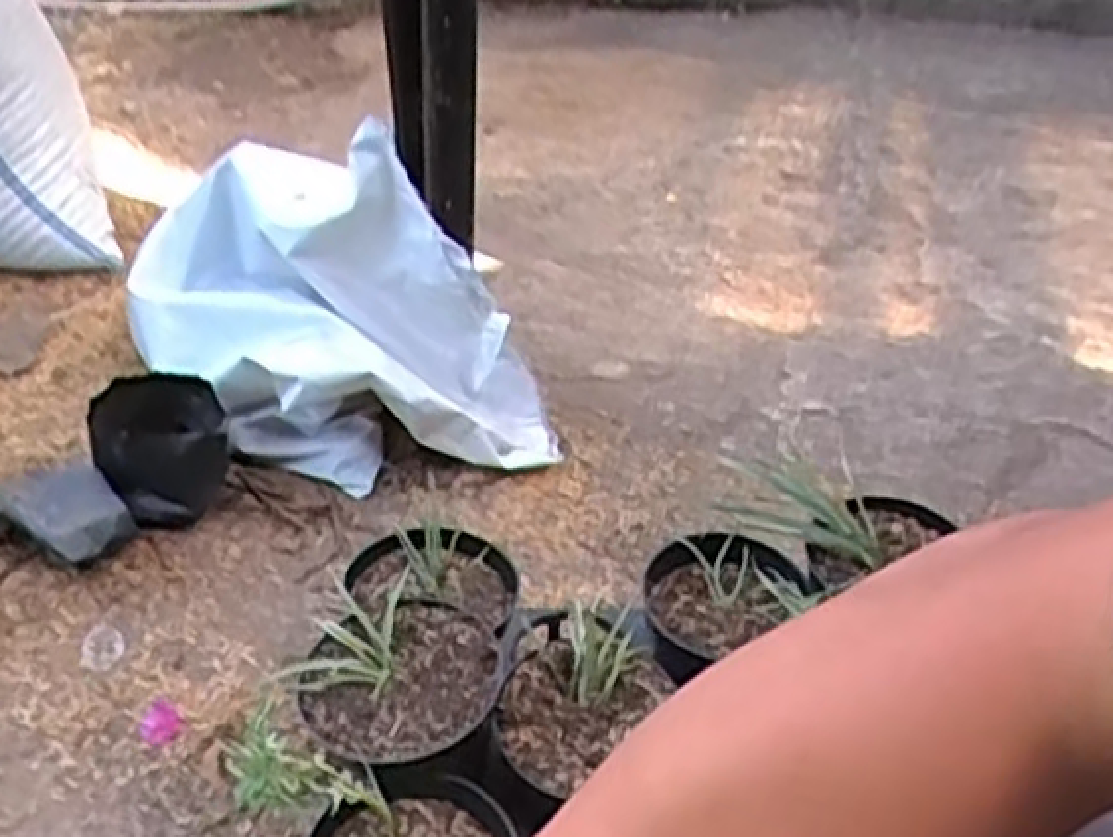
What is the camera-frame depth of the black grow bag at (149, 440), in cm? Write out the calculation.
Edges: (159, 372), (159, 527)
Real size across the line of sight ≈ 13.9 cm
Apparent size = 527 − 372 = 155 px
Focal length ≈ 1140 px
Distance = focal length × real size / apparent size = 1140 × 13.9 / 155 = 102.2 cm
